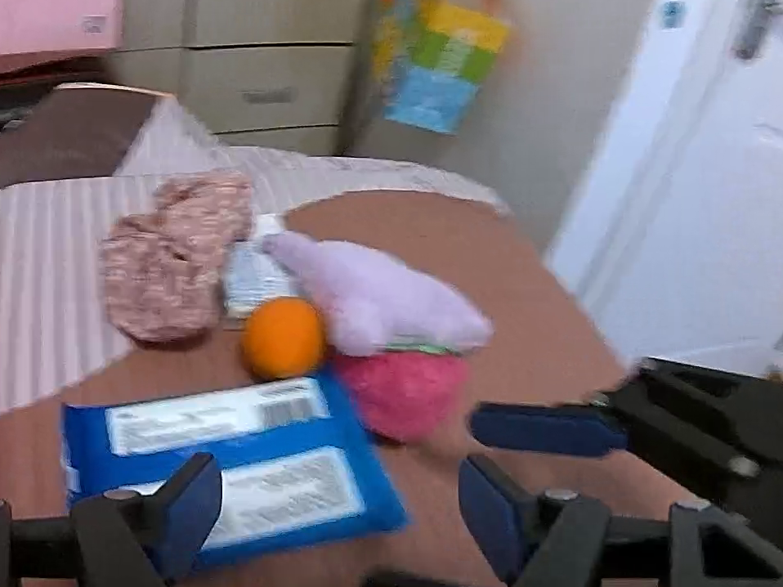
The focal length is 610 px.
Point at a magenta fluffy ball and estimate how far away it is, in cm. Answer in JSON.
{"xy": [406, 392], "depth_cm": 26.1}
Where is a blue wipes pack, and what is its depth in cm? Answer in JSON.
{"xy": [247, 465], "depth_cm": 23.7}
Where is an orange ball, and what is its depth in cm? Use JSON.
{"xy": [284, 338], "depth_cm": 27.0}
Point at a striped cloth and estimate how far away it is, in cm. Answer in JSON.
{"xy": [51, 244], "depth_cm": 33.5}
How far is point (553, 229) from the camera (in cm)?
74.5
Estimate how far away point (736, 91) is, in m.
0.63
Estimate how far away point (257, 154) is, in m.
0.53
